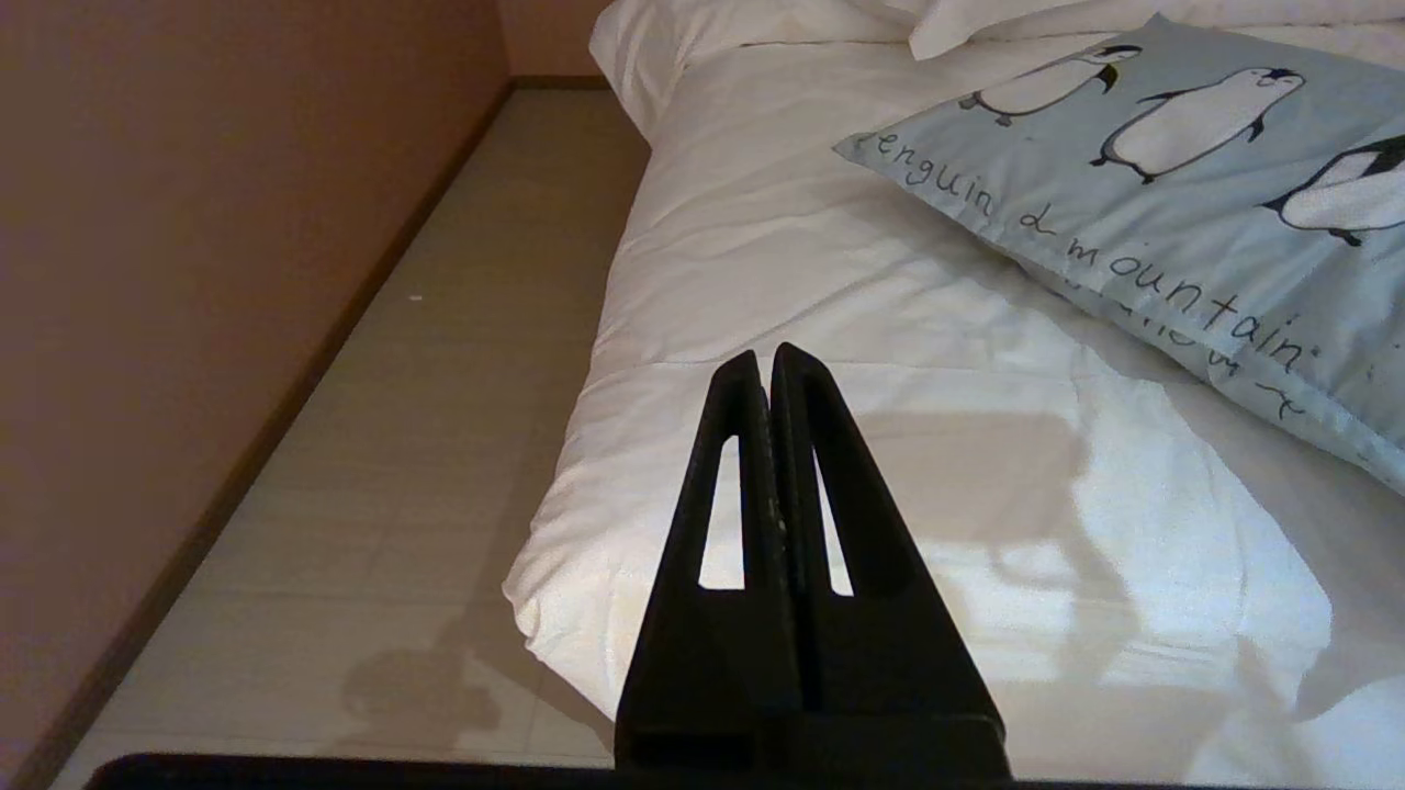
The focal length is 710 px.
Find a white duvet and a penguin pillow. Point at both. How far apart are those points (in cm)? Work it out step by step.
White duvet: at (1164, 552), depth: about 41.1 cm
Penguin pillow: at (1172, 168), depth: about 46.3 cm
Gap across the image: about 24.5 cm
Depth gap = 46.3 - 41.1 = 5.2 cm
Straight-line distance = sqrt(gap across the image^2 + depth gap^2) = sqrt(24.5^2 + 5.2^2) = 25.0 cm
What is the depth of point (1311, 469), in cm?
43.7
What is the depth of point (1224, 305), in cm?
42.8
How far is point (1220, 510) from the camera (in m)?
0.424
